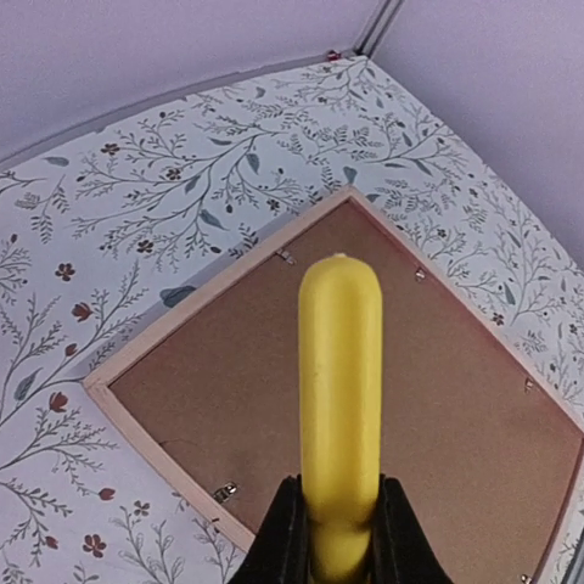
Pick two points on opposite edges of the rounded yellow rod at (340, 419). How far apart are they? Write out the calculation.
Actual size ≈ 1.6 cm
Endpoints: (301, 419), (380, 419)
Size in the image = 380 - 301 = 79 px
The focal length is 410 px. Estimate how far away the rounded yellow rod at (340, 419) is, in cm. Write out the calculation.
Distance = focal length * actual size / size in the image = 410 * 1.6 / 79 = 8.3 cm
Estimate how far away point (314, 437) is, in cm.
8.0
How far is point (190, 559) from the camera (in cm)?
23.3
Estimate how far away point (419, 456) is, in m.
0.331
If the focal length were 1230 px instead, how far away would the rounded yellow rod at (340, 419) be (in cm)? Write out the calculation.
Distance = focal length * actual size / size in the image = 1230 * 1.6 / 79 = 24.9 cm
